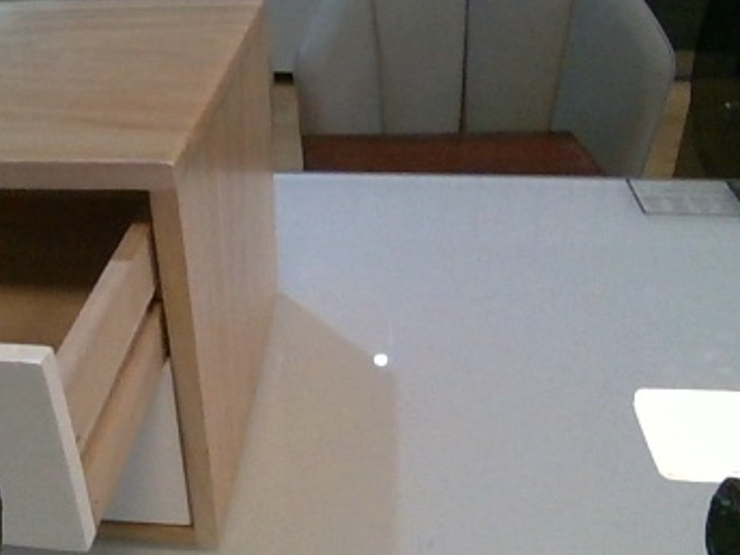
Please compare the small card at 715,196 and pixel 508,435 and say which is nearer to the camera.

Pixel 508,435

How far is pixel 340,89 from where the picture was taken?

120.0 cm

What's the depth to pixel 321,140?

119.5 cm

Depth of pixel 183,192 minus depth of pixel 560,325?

-31.3 cm

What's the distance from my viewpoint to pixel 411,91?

124.9 cm

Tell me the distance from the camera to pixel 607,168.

118.9 cm

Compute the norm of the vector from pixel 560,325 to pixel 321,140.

62.8 cm

